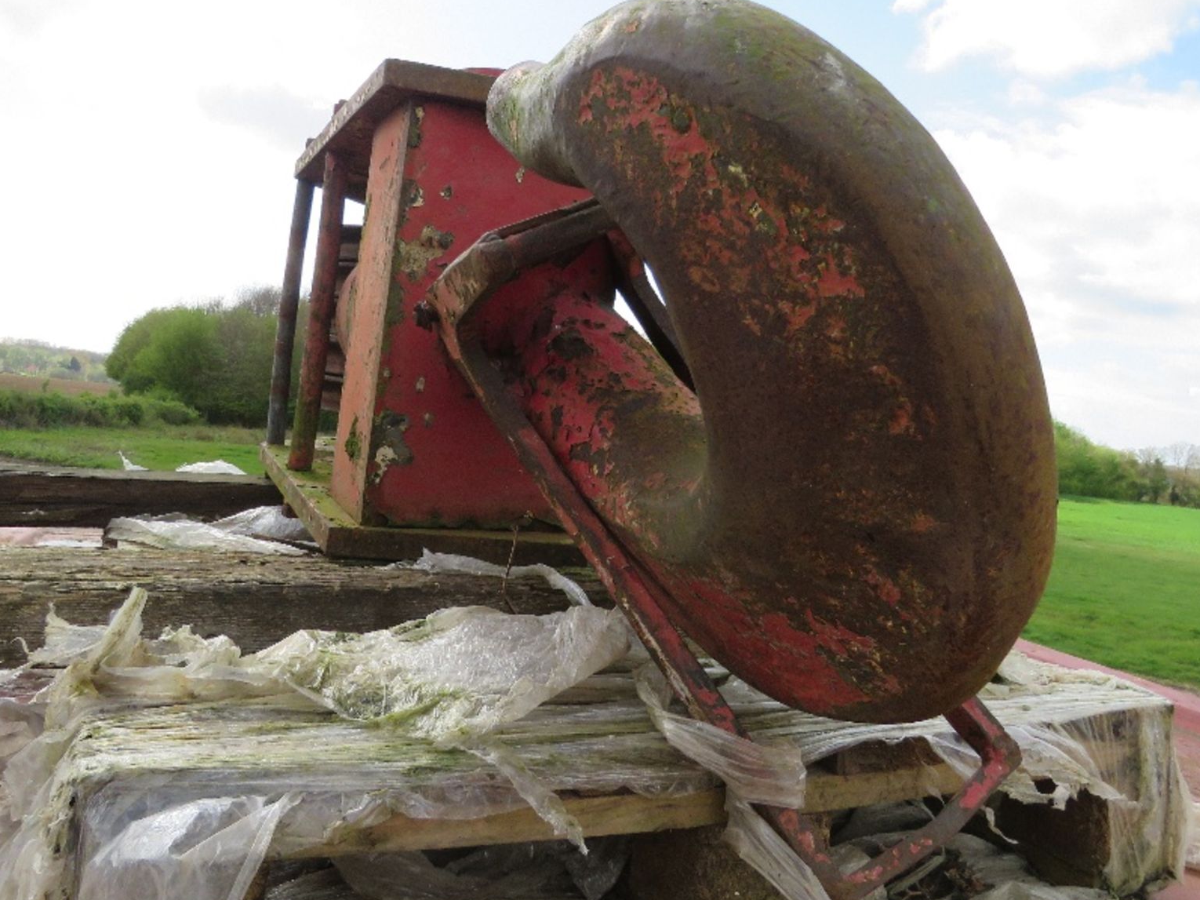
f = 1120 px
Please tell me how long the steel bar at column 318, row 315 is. approximately 0.45 metres
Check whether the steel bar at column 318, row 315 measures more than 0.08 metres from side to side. nope
